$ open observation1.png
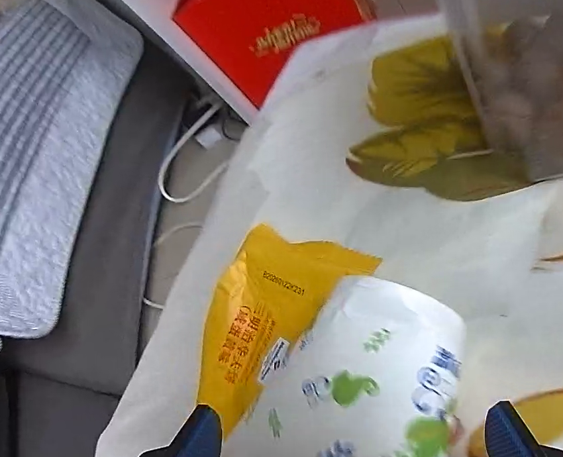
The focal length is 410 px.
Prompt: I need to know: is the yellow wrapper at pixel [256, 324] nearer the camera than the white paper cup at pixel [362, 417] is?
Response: nope

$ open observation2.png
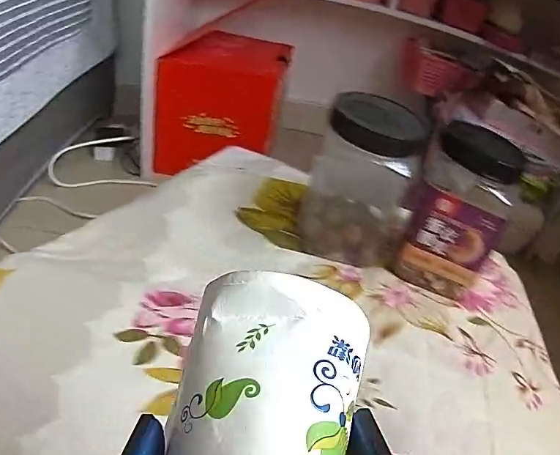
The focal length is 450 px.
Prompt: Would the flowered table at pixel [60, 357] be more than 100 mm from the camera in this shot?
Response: yep

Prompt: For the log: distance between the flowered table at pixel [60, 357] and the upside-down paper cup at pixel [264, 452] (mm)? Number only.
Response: 305

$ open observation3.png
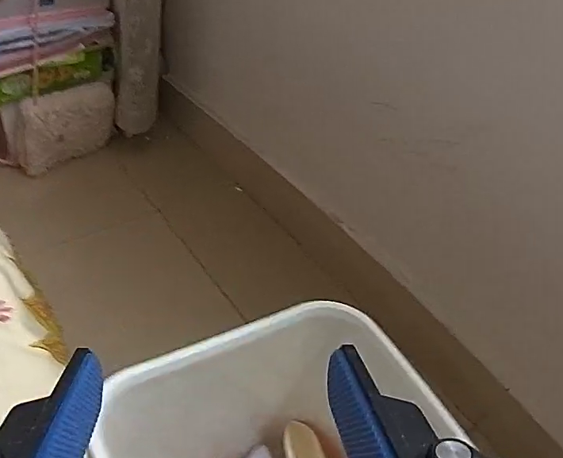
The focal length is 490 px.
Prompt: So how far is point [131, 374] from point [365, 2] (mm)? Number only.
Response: 496

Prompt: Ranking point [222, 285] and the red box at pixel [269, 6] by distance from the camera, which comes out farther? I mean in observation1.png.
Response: red box at pixel [269, 6]

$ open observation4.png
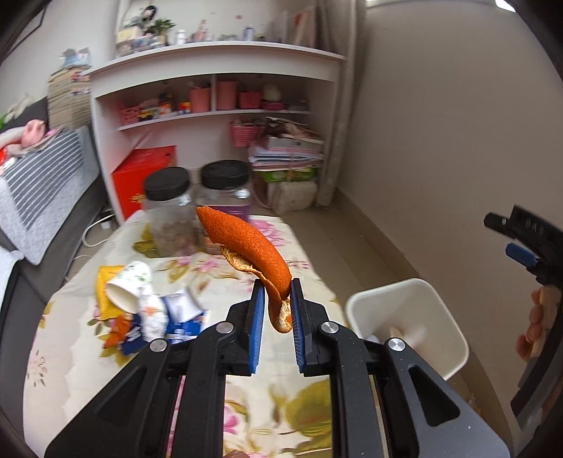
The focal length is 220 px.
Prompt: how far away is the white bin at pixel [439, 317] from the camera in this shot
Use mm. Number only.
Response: 331

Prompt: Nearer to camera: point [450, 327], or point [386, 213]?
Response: point [450, 327]

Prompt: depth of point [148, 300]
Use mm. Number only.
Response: 242

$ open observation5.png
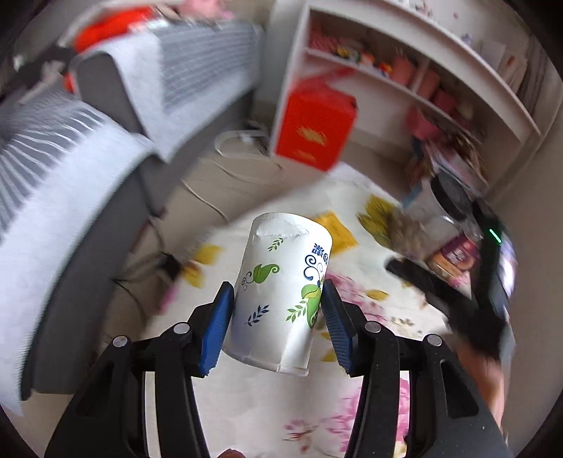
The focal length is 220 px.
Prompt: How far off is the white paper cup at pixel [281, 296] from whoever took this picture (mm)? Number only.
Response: 95

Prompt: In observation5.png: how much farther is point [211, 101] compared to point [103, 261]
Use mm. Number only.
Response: 203

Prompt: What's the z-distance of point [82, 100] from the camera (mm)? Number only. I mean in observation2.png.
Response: 1031

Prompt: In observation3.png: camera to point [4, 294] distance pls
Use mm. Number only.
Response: 353

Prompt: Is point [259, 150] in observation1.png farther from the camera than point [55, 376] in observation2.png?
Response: nope

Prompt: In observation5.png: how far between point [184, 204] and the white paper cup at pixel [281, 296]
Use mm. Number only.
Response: 654

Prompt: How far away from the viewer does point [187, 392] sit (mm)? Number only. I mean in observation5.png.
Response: 44

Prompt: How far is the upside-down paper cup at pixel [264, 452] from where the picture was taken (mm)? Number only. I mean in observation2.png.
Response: 84

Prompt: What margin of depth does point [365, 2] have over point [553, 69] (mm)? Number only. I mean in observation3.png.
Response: 154

